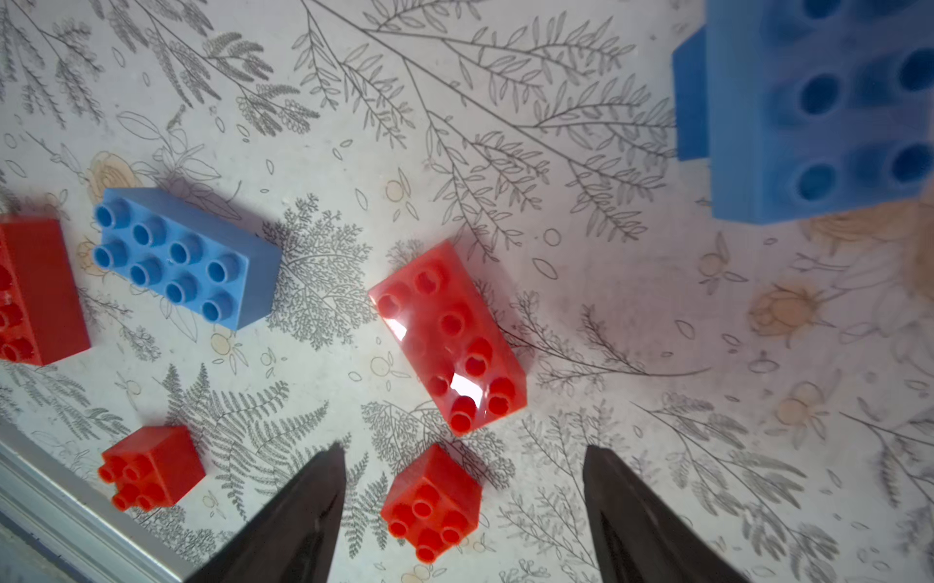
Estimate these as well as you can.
Turned a quarter turn clockwise, would the blue brick near (180, 251) sit above the small square plastic brick near (429, 513) in the picture? yes
If the robot collected items in top-down order as shown in the photo, which of the blue brick near (180, 251) or the small square plastic brick near (429, 513) would be collected later? the small square plastic brick
A robot computes the horizontal offset from the blue brick near (180, 251) to the small square plastic brick near (429, 513) in image pixels, with x increasing rightward. Is that offset positive or negative? positive
